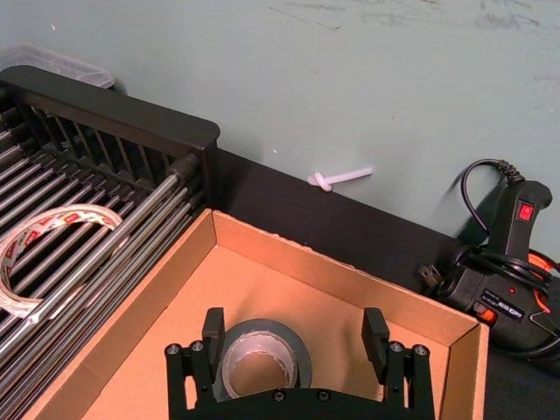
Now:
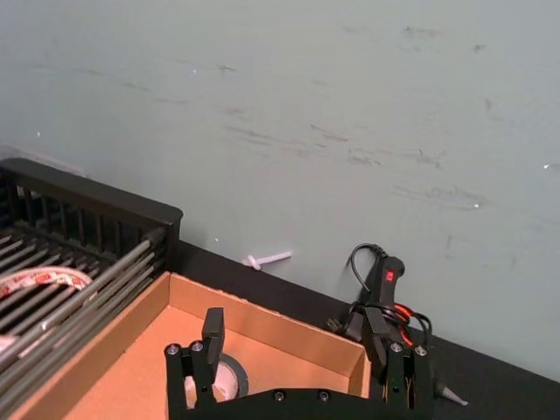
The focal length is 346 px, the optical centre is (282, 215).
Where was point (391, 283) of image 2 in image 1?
[527, 223]
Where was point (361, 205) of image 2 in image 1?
[488, 100]
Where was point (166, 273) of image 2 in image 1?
[207, 211]
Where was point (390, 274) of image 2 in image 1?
[527, 209]
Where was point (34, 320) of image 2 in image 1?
[63, 273]
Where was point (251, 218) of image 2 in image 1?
[316, 124]
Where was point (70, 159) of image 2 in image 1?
[94, 59]
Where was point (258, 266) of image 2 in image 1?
[328, 186]
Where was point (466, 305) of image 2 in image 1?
out of view
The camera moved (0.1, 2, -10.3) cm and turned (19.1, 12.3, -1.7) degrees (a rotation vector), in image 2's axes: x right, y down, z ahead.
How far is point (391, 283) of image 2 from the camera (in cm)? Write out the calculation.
In image 1: (527, 223)
Lens distortion: small
Corrected for the turn = (527, 223) rotated by (-19.1, -12.3, 1.7) degrees = (438, 342)
Shift in y = 342 - 283 = 59 px
Pixels from centre = 342 - 215 = 127 px
Depth = (focal length * move down - pixels from centre * move ahead) / shift = (346 * 2 - 127 * (-10.3)) / 59 = (692 - (-1308.1)) / 59 = 2000.1 / 59 = 33.9 cm
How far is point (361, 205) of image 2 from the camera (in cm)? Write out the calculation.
In image 1: (488, 100)
Lens distortion: small
Corrected for the turn = (488, 100) rotated by (-19.1, -12.3, 1.7) degrees = (392, 229)
Shift in x = 392 - 361 = 31 px
Pixels from centre = 392 - 282 = 110 px
Depth = (focal length * move right - pixels from centre * move ahead) / shift = (346 * 0.1 - 110 * (-10.3)) / 31 = (34.6 - (-1133)) / 31 = 1167.6 / 31 = 37.7 cm
